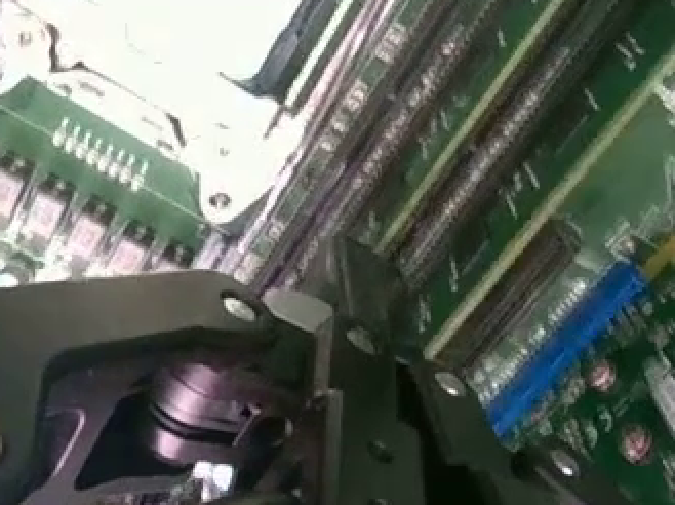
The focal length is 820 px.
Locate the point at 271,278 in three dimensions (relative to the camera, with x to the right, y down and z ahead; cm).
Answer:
(-1.6, 0.6, 19.2)

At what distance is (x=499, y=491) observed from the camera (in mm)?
101

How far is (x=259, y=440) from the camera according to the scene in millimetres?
117

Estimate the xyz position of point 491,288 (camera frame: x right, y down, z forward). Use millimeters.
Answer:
(35, 9, 190)

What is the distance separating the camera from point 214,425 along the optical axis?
0.114 m

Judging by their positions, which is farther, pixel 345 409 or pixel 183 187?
pixel 183 187

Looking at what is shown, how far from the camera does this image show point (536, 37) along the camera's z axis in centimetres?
16.7

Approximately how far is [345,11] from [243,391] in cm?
8.4

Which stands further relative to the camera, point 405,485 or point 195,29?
point 195,29

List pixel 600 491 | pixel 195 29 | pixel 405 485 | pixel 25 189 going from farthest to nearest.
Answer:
1. pixel 25 189
2. pixel 195 29
3. pixel 600 491
4. pixel 405 485

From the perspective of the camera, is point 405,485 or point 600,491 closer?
point 405,485

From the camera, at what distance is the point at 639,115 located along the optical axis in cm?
17.5

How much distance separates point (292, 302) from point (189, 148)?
0.053 m

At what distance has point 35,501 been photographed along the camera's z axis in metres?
0.091

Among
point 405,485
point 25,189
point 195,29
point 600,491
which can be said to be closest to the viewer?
point 405,485

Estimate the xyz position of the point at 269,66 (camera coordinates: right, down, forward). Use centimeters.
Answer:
(-1.4, -3.7, 16.7)

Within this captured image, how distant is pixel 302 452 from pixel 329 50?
0.095 m

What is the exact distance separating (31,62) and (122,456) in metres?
0.099

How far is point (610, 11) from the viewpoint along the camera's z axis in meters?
0.163

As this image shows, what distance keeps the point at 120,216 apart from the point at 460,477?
11.1 cm

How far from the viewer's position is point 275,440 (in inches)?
4.64

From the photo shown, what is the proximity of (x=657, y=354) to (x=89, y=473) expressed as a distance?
0.114 meters

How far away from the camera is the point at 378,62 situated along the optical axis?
0.170 meters
